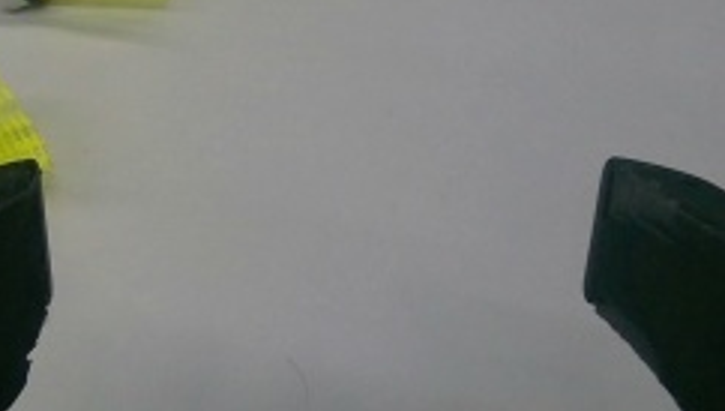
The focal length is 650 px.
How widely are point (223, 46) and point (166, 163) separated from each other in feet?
0.23

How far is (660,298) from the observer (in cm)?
8.8

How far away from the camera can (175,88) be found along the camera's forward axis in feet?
0.76

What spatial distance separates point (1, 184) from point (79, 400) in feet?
0.28

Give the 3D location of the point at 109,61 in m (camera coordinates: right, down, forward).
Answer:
(-0.100, -0.057, 0.243)

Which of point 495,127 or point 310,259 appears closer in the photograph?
point 310,259

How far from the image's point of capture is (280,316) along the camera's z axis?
0.547 ft

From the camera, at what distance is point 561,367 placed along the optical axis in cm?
16.1

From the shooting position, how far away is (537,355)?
0.535ft

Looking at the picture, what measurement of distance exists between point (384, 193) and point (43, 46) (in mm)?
160

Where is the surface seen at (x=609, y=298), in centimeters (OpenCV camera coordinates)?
(3.4, 1.3, 9.9)

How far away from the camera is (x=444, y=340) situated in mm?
164

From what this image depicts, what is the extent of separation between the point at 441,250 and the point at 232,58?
0.12m

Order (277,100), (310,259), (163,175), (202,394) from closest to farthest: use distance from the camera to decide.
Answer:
(202,394), (310,259), (163,175), (277,100)

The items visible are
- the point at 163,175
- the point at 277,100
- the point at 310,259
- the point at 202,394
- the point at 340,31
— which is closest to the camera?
the point at 202,394

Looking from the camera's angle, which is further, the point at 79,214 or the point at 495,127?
the point at 495,127

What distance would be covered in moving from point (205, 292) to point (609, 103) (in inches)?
5.79

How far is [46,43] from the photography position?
25.2 centimetres

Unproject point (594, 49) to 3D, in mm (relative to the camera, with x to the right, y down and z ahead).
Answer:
(84, -58, 251)

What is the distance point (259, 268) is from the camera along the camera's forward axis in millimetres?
177

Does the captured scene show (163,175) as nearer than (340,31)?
Yes

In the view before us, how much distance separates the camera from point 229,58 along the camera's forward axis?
245mm

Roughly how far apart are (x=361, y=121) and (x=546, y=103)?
0.06 m
